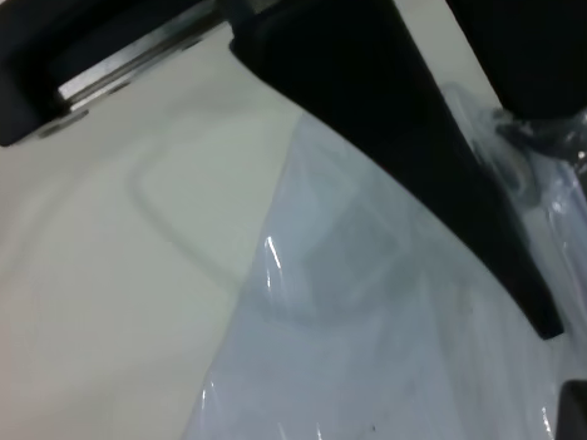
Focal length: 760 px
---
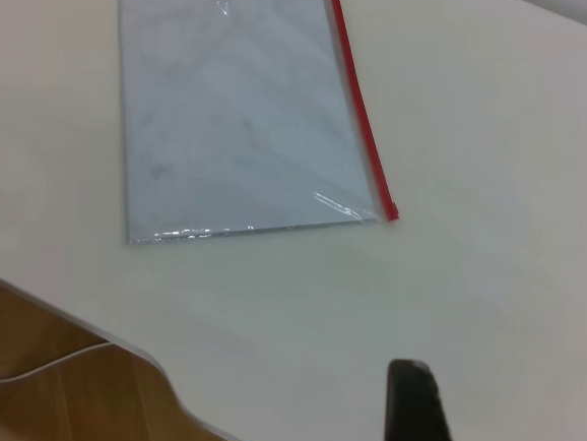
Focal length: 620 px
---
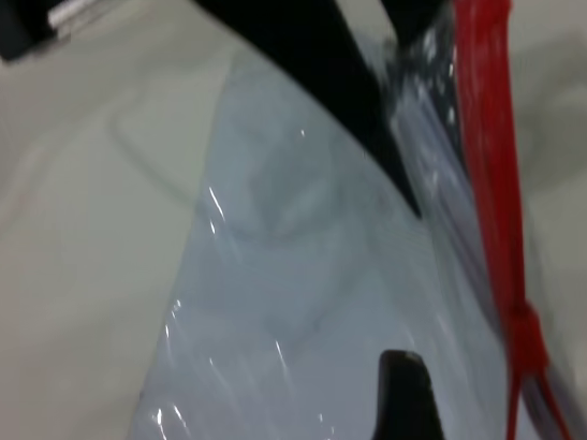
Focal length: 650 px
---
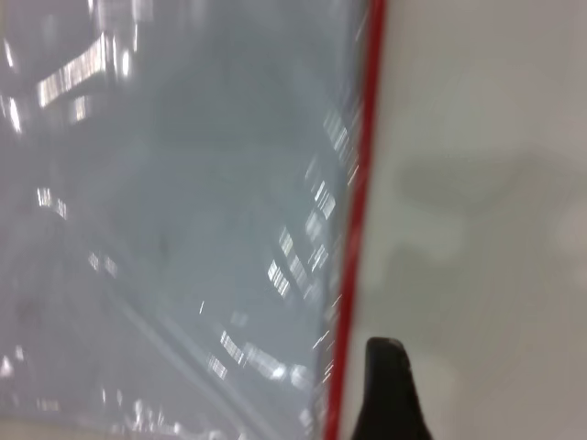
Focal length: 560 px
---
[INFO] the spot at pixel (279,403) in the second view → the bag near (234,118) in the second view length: 10.9 inches
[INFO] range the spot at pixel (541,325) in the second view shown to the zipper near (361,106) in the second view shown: 10.5 inches
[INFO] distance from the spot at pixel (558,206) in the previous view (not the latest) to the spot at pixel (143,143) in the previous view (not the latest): 7.8 inches
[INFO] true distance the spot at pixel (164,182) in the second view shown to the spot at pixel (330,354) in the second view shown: 8.4 inches
